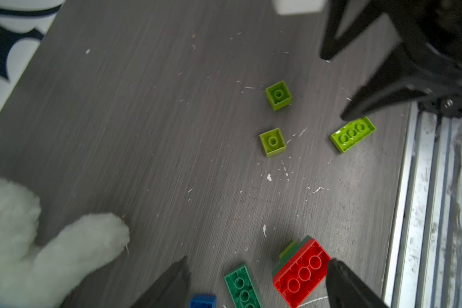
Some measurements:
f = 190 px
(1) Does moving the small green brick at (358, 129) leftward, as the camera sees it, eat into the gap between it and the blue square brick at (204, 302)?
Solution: yes
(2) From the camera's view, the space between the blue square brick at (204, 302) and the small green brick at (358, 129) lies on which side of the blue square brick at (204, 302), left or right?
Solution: right
